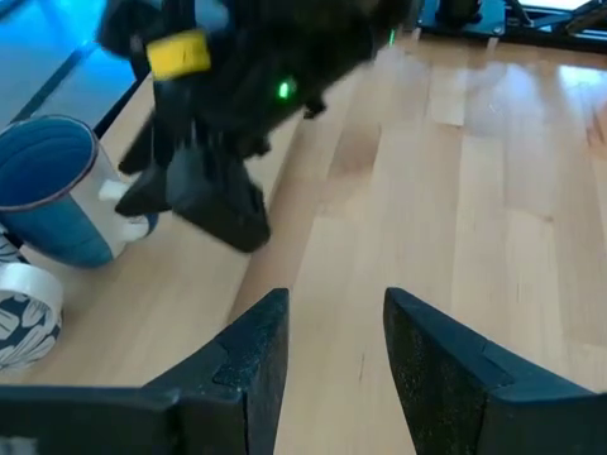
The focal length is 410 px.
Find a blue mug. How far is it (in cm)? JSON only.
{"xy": [42, 181], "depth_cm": 31.4}
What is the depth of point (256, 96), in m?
0.208
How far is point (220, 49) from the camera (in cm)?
19.3
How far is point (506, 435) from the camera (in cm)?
5.3
